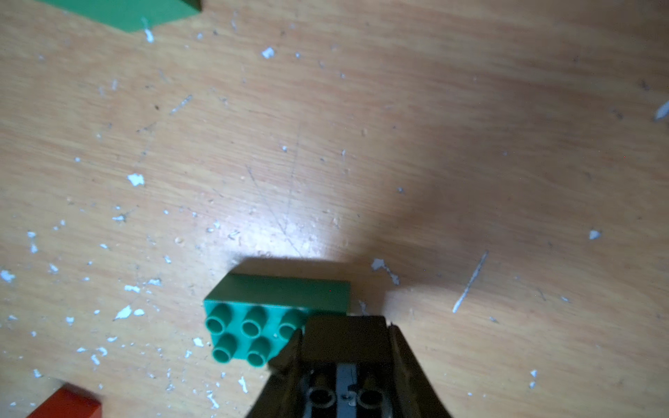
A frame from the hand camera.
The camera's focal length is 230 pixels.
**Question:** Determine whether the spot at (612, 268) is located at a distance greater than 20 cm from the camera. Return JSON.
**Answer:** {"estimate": false}

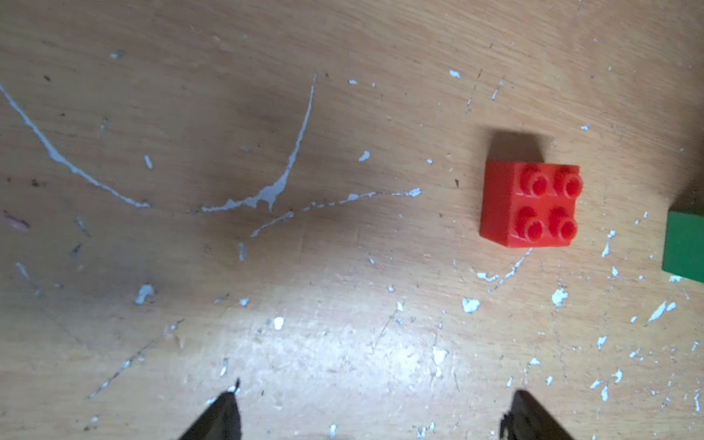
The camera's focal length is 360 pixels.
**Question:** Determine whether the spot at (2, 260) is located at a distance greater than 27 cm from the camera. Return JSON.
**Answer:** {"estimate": false}

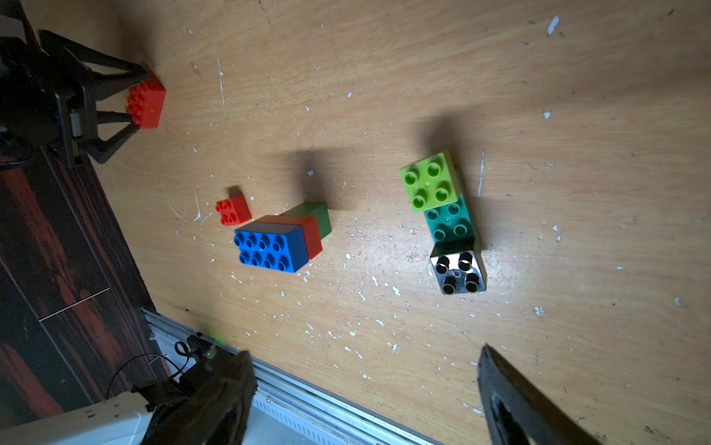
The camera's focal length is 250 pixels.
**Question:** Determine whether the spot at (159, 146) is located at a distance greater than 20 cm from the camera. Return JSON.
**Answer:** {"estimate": true}

